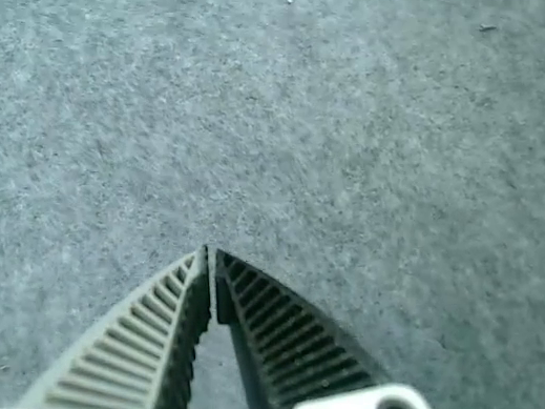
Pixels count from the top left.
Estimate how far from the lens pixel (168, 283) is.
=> Roughly 11.5 cm
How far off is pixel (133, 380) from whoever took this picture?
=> Roughly 8.5 cm
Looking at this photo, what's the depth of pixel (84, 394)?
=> Roughly 8.2 cm
